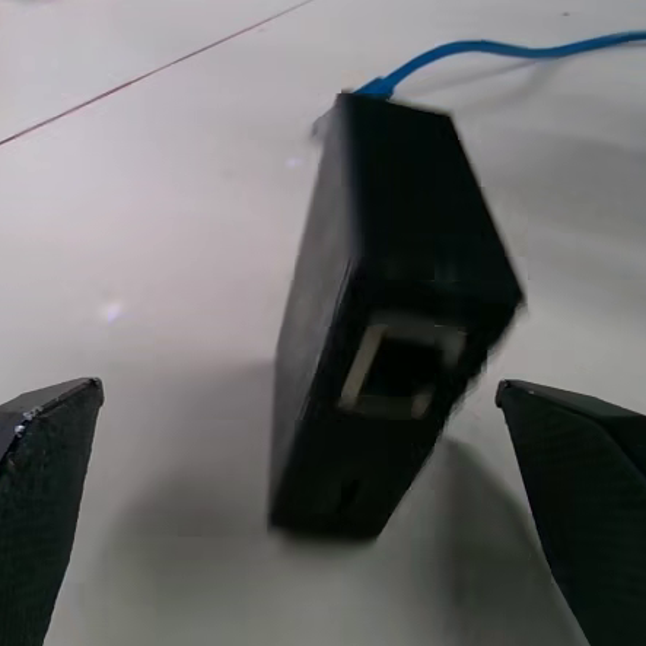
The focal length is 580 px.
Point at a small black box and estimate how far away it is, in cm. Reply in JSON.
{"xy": [404, 292], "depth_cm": 6.7}
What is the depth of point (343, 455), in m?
0.083
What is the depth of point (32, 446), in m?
0.073
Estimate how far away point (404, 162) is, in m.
0.085
